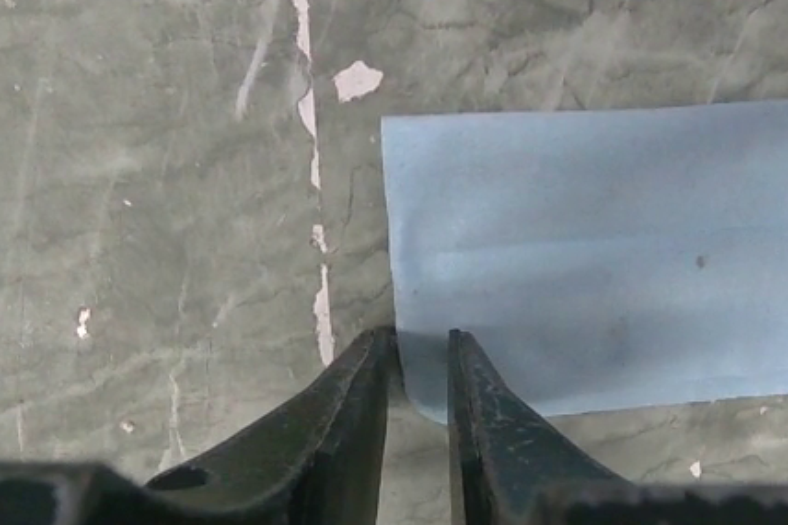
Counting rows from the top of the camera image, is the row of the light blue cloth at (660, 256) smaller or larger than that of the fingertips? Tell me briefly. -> The row number is smaller for the light blue cloth at (660, 256).
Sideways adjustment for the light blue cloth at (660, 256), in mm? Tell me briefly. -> Just about 43 millimetres to the right.
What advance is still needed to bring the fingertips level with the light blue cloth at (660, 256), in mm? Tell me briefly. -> 16 millimetres ahead.
